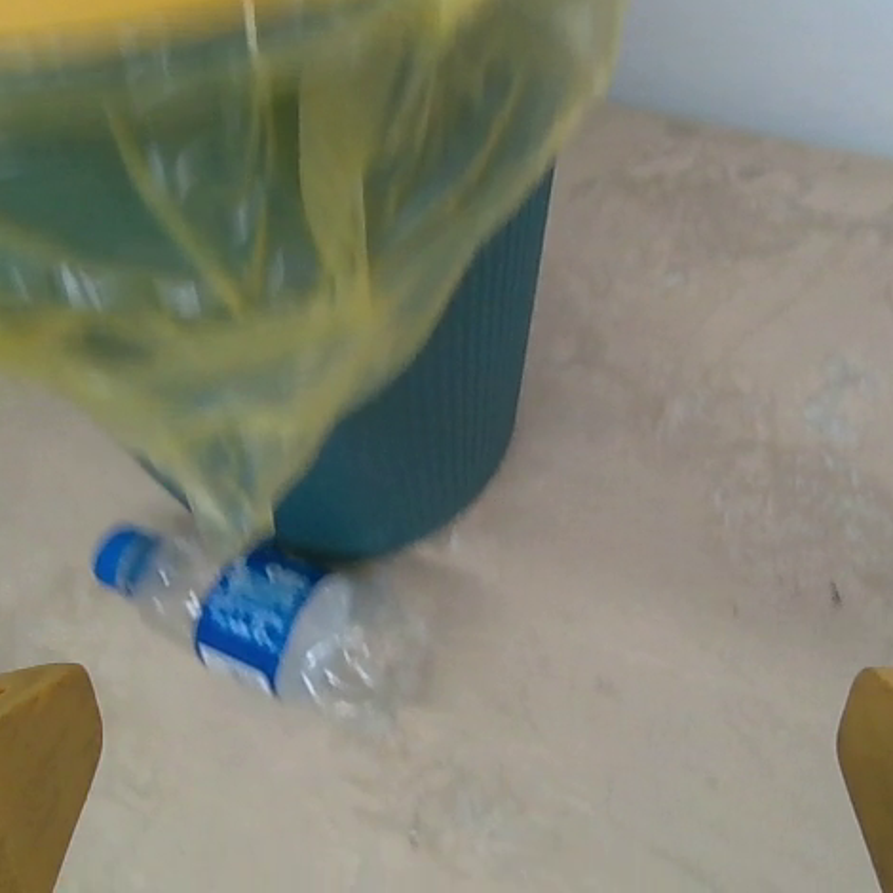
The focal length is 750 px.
The bottle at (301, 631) is fixed in place; which horizontal direction should the cap at (128, 546) be shifted to reach it? Answer: Right
How must the bottle at (301, 631) translate in the camera frame (left/right, up/down, forward/back) to arrive where the blue label at (259, 597) is? Answer: Left by 2 cm, up by 1 cm and forward by 1 cm
